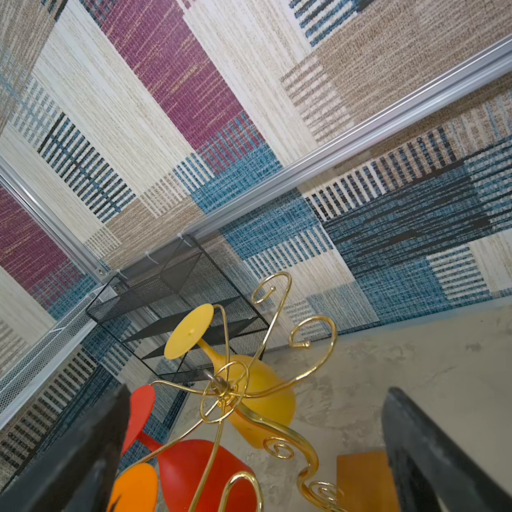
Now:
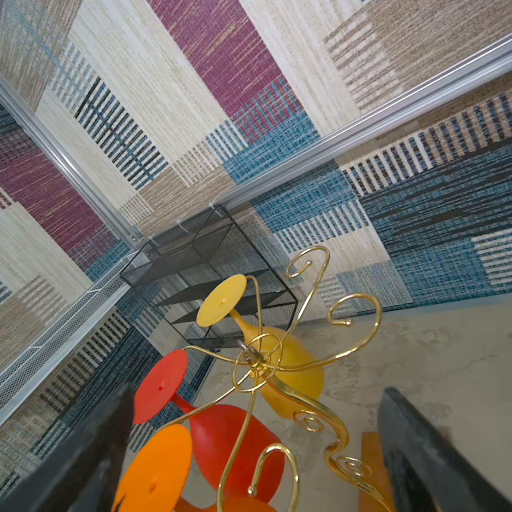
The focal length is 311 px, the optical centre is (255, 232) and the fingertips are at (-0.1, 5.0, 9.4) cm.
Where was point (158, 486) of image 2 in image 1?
out of view
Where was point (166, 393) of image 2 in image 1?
[132, 432]
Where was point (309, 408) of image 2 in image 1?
[278, 434]
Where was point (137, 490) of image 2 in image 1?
out of view
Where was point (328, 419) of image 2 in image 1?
[298, 444]
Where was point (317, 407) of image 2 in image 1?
[286, 433]
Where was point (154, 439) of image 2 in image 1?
[121, 479]
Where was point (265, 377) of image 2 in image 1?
[232, 406]
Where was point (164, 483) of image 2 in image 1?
out of view
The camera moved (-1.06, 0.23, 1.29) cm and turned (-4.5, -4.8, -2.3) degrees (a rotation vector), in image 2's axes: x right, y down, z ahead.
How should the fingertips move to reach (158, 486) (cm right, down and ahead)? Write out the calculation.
Match in image 1: out of view, so can't triangulate
Depth by eye ≈ 22.1 cm
Right of the camera ≈ -6.9 cm
Down from the camera ≈ 17.0 cm
From the fingertips = (right, down, depth) − fingertips = (-6.9, 17.0, 22.1) − (-0.1, 5.0, 9.4) = (-6.8, 12.0, 12.7) cm
Between the fingers? no
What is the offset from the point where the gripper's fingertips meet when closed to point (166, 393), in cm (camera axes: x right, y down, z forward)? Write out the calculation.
Match in image 1: (132, 432)
Lens distortion: small
Corrected for the turn = (132, 432) rotated by (4.5, 4.8, 2.3) degrees = (159, 390)
Disparity in x = 159 − 166 = -7 px, too small to triangulate
Depth by eye ≈ 30.2 cm
Right of the camera ≈ -8.6 cm
Down from the camera ≈ 14.7 cm
From the fingertips = (right, down, depth) − fingertips = (-8.6, 14.7, 30.2) − (-0.1, 5.0, 9.4) = (-8.5, 9.7, 20.8) cm
Between the fingers? no
